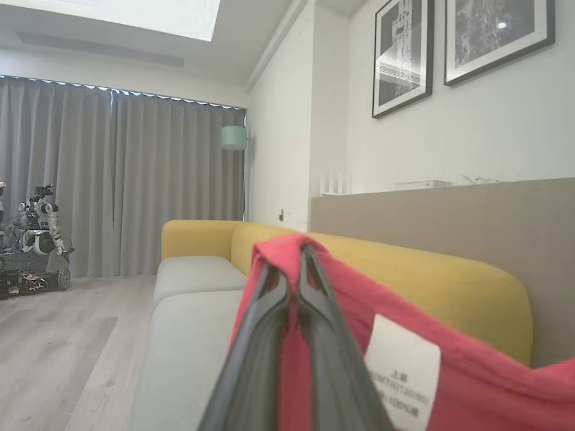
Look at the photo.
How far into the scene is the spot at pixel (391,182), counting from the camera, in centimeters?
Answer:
160.7
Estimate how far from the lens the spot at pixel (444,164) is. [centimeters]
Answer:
129.2
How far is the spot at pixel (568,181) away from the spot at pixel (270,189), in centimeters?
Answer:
225.0
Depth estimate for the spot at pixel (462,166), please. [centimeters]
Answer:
120.7
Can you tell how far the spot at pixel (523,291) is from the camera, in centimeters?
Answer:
66.8
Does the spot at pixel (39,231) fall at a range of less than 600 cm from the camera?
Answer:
yes
